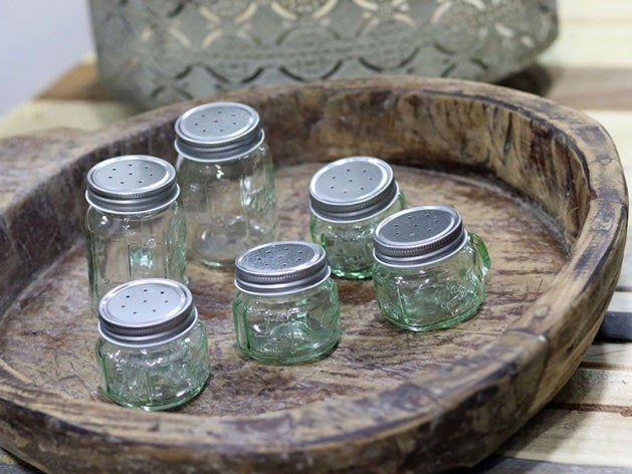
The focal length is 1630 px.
[request] Not the length, the width: how wide is the small glass jar @ (225,181)?
a: 12 mm b: 48 mm c: 6 mm d: 24 mm
[reply] b: 48 mm
[request] Measure the small glass jar @ (225,181) for me, longest side.
a: 86 mm b: 54 mm c: 35 mm d: 135 mm
[reply] a: 86 mm
[request] Sanity check: how long is the silver screw-on lid @ (146,312) really?
a: 43 mm b: 67 mm
[reply] a: 43 mm
[request] The small glass jar @ (225,181) — depth?
a: 428 mm b: 856 mm
[reply] b: 856 mm
